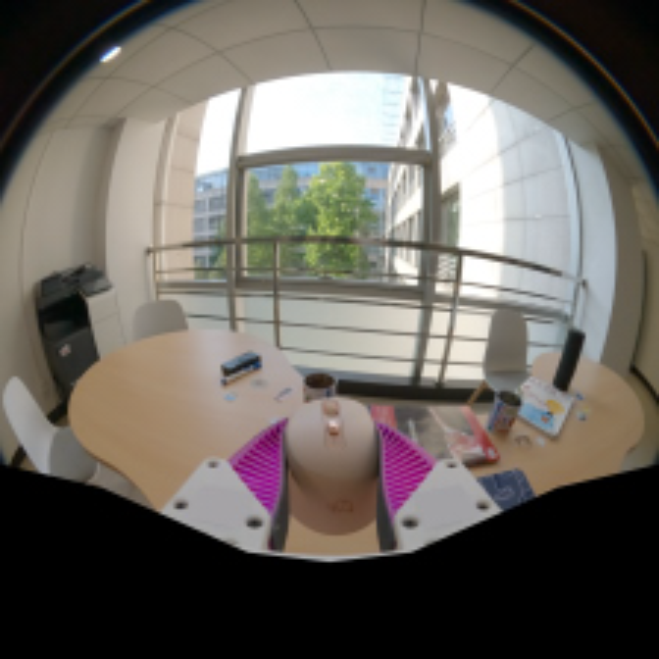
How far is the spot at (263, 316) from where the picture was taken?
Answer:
7ft
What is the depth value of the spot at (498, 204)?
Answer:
5ft
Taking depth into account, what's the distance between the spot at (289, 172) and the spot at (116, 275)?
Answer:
6ft
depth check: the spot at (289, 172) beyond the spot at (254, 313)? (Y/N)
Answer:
N
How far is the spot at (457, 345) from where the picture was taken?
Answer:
6ft
